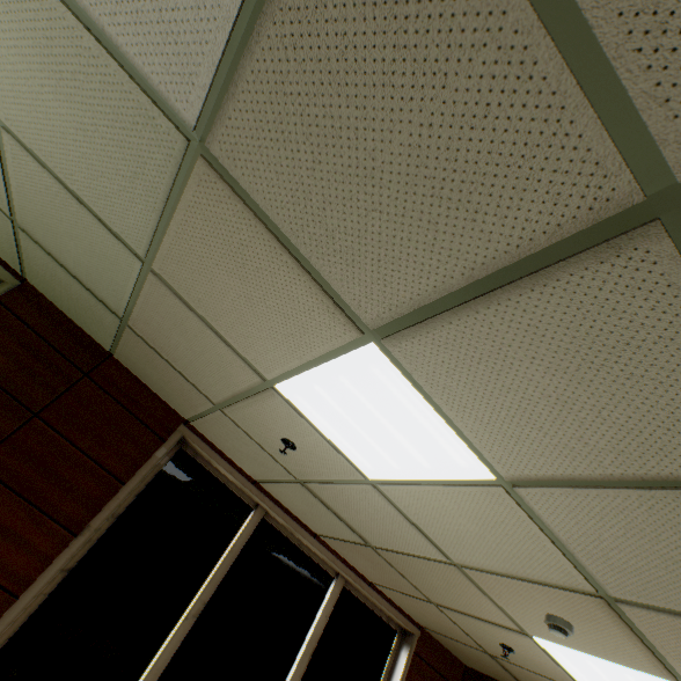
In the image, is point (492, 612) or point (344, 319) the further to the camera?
point (492, 612)

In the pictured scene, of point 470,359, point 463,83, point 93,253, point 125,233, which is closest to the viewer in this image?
point 463,83

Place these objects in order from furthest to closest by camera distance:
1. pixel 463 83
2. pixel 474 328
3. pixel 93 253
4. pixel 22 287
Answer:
1. pixel 22 287
2. pixel 93 253
3. pixel 474 328
4. pixel 463 83

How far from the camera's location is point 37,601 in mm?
2941

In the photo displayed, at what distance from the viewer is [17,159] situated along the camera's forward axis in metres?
2.03

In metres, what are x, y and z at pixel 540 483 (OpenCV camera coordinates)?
(0.91, 0.66, 1.71)

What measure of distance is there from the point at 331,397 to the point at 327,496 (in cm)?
156

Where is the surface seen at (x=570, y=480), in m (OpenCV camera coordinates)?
(0.96, 0.59, 1.58)

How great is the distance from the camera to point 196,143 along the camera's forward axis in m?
1.37

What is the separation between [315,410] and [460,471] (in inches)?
34.9

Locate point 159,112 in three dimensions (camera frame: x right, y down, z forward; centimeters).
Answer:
(-66, -83, 134)

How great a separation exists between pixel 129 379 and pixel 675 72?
4127 millimetres

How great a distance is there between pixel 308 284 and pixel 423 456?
45.2 inches

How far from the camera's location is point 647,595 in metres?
1.86

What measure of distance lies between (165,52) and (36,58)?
75cm

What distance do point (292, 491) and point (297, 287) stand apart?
2.71 m

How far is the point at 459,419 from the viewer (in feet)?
5.48

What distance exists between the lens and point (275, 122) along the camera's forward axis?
1149 millimetres

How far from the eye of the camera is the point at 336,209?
125 cm

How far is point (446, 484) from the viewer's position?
2.12 metres

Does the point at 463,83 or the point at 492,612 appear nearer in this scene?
the point at 463,83

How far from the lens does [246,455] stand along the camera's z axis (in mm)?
3635
